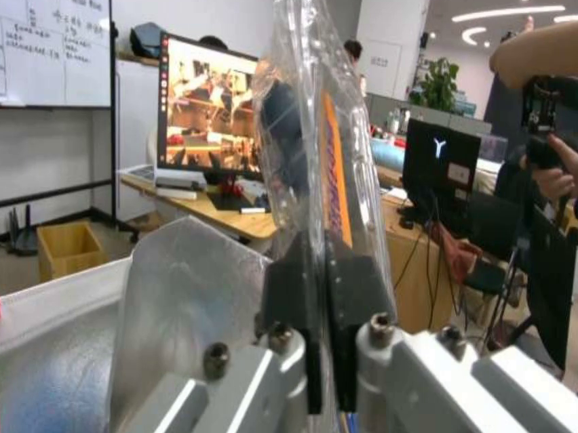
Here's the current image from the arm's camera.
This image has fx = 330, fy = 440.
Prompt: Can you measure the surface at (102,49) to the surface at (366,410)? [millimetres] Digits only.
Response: 2799

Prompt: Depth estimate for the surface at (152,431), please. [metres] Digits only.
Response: 0.070

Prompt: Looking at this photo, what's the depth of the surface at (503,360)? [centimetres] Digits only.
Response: 7.9

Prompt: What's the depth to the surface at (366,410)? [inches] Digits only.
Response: 3.6

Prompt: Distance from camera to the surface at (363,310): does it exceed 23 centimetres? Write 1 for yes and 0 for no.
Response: 0

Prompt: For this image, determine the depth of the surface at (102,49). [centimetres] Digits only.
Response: 235.5

